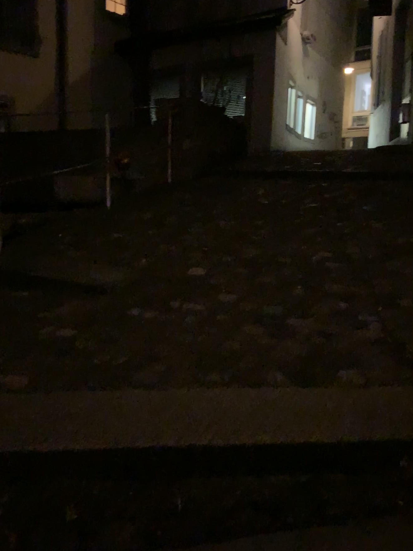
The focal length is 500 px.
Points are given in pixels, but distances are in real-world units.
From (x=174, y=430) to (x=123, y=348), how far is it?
56 cm

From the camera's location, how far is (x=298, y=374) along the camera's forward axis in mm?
1753

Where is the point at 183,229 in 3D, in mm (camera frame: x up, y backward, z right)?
(321, -3451, -158)

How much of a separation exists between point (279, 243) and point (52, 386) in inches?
76.0

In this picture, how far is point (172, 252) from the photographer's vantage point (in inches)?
118

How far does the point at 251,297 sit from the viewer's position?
2409 millimetres

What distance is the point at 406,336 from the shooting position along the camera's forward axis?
2.04 m

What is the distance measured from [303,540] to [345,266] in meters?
1.85

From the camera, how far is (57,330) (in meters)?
2.07

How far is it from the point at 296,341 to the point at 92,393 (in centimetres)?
84

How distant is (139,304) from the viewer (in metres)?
2.33

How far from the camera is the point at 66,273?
2.71m

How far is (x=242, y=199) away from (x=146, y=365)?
280cm

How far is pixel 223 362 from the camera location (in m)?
1.81

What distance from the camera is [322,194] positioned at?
4559 millimetres

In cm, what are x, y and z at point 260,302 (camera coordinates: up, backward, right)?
(-12, -236, 26)

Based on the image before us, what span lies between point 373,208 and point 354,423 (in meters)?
2.88

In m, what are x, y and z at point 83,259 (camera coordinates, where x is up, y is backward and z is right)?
(0.09, -2.90, -0.72)
